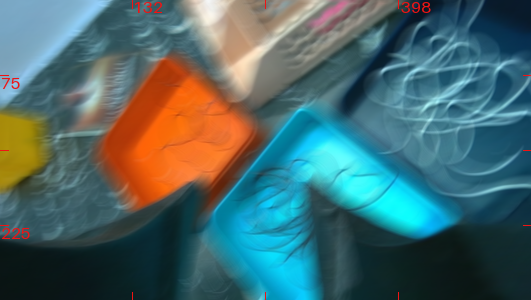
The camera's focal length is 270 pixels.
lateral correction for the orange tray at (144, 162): left
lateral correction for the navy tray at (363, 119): right
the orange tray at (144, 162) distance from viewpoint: 0.43m
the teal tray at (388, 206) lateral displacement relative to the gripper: right 0.14m
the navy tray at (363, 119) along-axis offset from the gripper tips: 0.14m
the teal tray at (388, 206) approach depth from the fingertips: 0.06m
